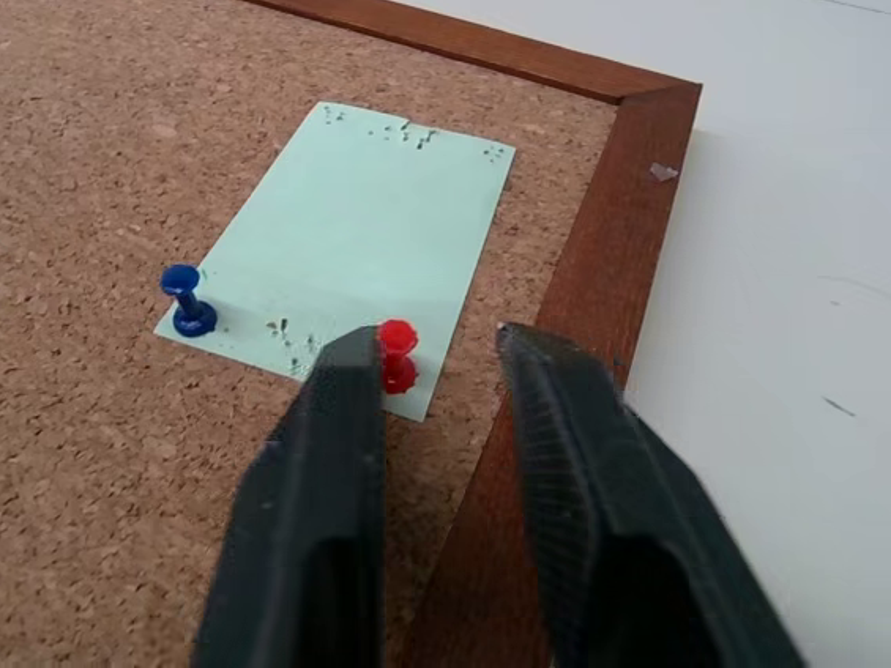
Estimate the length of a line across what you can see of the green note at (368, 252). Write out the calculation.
Real size ≈ 4.9 cm
Endpoints: (240, 210), (470, 286)
Apparent size = sqrt((470 - 240)^2 + (286 - 210)^2) = 242 px
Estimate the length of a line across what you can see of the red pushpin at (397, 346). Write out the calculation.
Real size ≈ 1.2 cm
Endpoints: (397, 320), (397, 394)
Apparent size = 394 - 320 = 74 px
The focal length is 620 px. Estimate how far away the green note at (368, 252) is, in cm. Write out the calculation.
Distance = focal length * real size / apparent size = 620 * 4.9 / 242 = 12.6 cm
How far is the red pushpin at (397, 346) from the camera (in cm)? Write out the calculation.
Distance = focal length * real size / apparent size = 620 * 1.2 / 74 = 10.1 cm
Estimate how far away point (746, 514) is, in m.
0.10
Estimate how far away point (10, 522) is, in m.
0.09
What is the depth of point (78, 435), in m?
0.10
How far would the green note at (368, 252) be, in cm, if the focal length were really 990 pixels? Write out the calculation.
Distance = focal length * real size / apparent size = 990 * 4.9 / 242 = 20.0 cm
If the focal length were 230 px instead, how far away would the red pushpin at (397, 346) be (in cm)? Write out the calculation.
Distance = focal length * real size / apparent size = 230 * 1.2 / 74 = 3.7 cm
